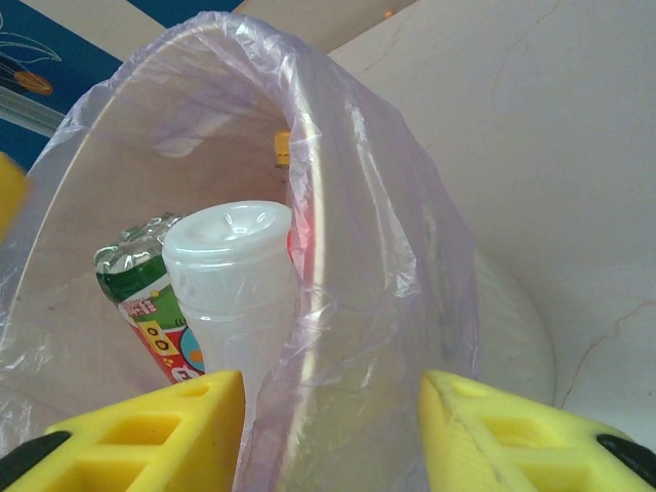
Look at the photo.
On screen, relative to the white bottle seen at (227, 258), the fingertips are lower.
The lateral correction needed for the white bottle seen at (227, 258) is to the left.
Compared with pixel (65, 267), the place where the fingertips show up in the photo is lower.
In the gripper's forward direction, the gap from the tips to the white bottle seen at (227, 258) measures 5.2 centimetres.
